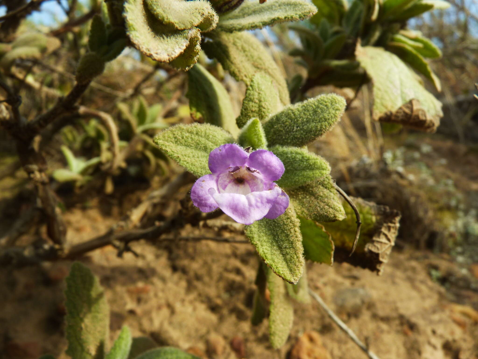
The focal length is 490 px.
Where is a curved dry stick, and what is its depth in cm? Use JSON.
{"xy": [354, 211], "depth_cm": 14.1}
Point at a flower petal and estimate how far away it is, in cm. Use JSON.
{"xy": [246, 204], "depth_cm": 11.4}
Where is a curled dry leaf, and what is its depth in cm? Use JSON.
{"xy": [369, 235], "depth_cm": 15.8}
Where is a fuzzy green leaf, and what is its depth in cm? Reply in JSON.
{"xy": [398, 91], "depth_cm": 16.5}
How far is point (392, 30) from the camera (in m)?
0.185
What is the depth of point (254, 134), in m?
0.128
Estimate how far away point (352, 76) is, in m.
0.188
